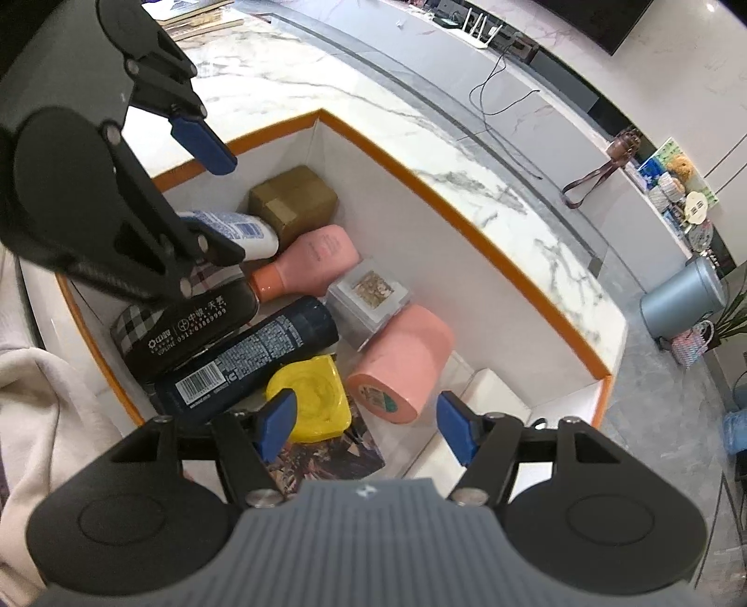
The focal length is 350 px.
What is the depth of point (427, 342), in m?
0.241
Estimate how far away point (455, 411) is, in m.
0.109
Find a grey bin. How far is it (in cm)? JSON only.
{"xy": [667, 308], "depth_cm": 108.8}
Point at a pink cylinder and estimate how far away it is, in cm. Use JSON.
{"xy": [395, 378], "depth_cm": 21.9}
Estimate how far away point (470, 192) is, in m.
0.435
